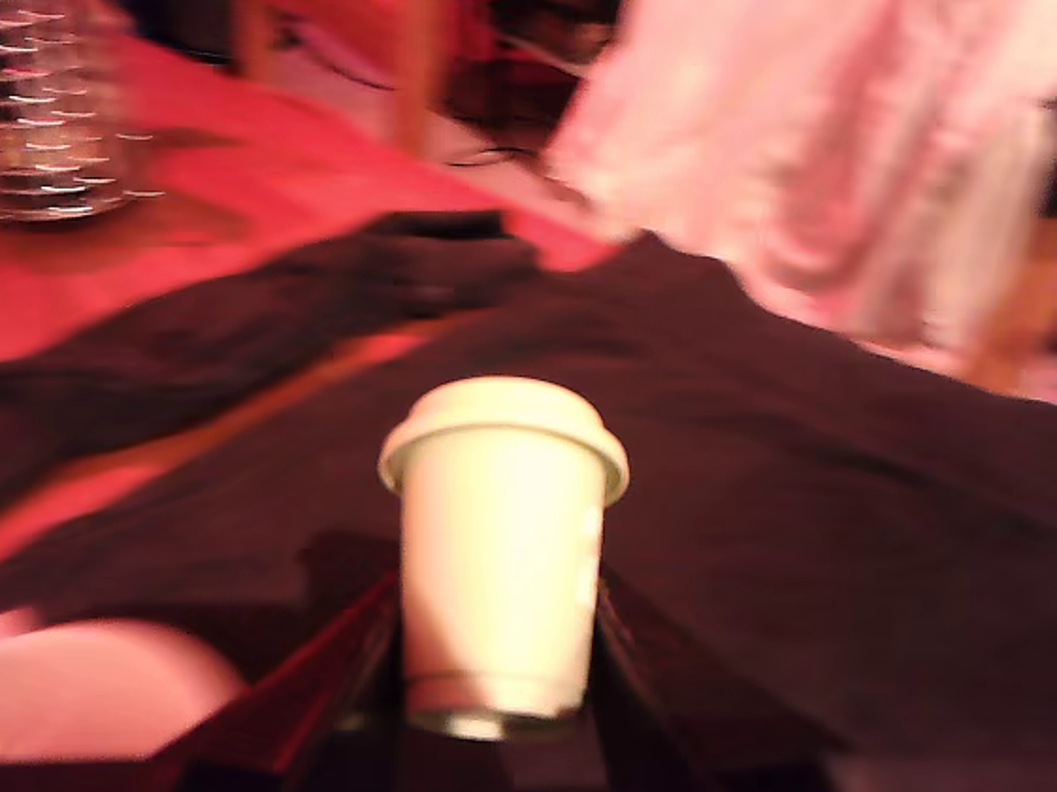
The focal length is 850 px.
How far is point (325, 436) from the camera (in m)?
0.331
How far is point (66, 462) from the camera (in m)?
0.334
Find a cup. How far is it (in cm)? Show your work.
Pixel: (505, 468)
Opposite edges: (504, 378), (504, 738)
Size in the image = 738 - 378 = 360 px
Physical size: about 4.5 cm
Depth = focal length * physical size / size in the image = 850 * 4.5 / 360 = 10.6 cm
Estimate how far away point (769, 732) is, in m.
0.080
